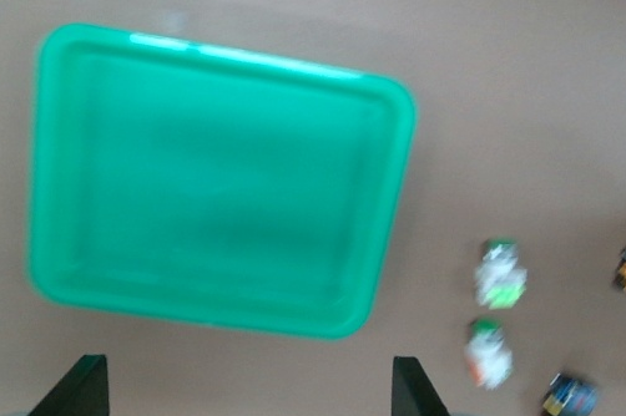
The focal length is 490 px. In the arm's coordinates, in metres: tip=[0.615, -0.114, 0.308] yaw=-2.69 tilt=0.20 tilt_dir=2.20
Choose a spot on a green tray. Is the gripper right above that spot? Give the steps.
Green tray: at (216, 184)
Spot straight below the gripper: (258, 158)
Gap right in the picture ≈ -0.043 m
Gap up in the picture ≈ -0.026 m
Picture right, in the arm's axes = (cos(yaw), sin(yaw)) = (cos(-2.69), sin(-2.69)) = (-0.900, -0.436)
Picture up, in the arm's axes = (-sin(yaw), cos(yaw)) = (0.436, -0.900)
Move = gap right × picture right + gap up × picture up = -0.043 × (-0.900, -0.436) + (-0.026) × (0.436, -0.900) = (0.027, 0.042) m
New position = tip + move = (0.615, -0.114) + (0.027, 0.042) = (0.642, -0.072) m
Distance to move = √(0.027² + 0.042²) = 0.050 m
Lined up (within 0.02 m)? 0.050 ≥ 0.02, so no
